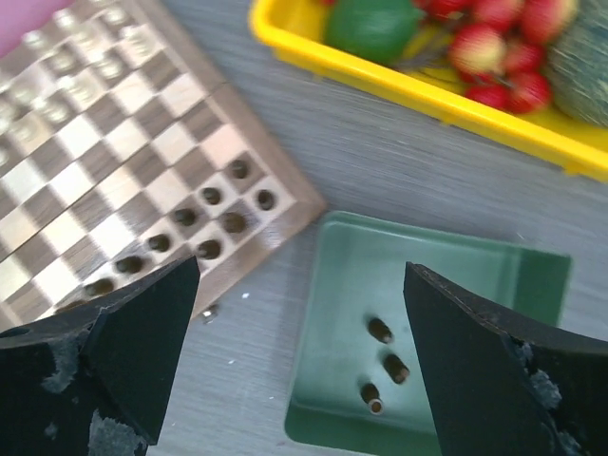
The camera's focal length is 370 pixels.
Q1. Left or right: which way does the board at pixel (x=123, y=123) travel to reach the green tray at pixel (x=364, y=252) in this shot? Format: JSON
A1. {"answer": "right"}

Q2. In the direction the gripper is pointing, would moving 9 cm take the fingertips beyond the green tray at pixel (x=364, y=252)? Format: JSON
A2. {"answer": false}

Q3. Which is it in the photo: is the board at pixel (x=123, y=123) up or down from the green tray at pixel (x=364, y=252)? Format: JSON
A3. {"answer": "up"}

